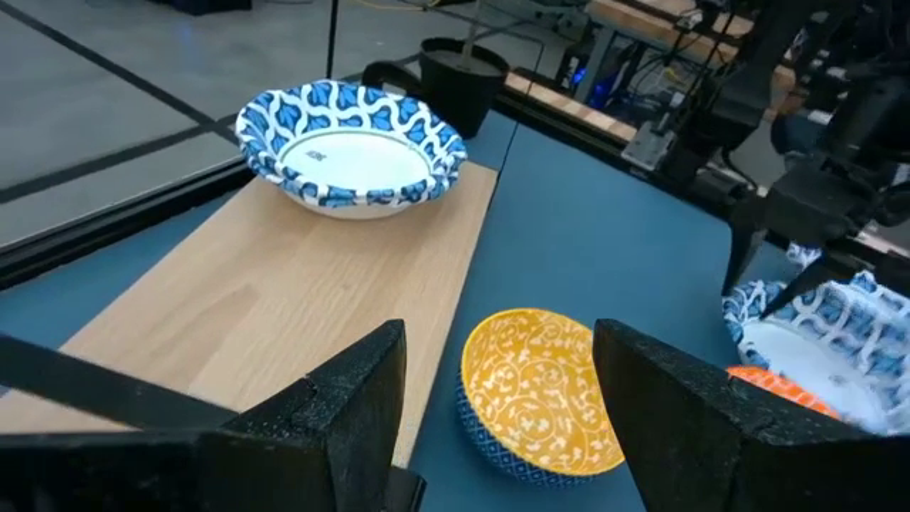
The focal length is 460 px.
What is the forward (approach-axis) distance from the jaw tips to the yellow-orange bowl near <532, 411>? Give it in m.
0.175 metres.
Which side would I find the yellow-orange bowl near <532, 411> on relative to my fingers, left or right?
Right.
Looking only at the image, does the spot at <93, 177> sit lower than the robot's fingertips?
No.
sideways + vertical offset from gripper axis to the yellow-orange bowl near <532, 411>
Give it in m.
0.042 metres right, 0.157 metres down.
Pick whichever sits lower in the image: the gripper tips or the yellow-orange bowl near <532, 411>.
The yellow-orange bowl near <532, 411>.
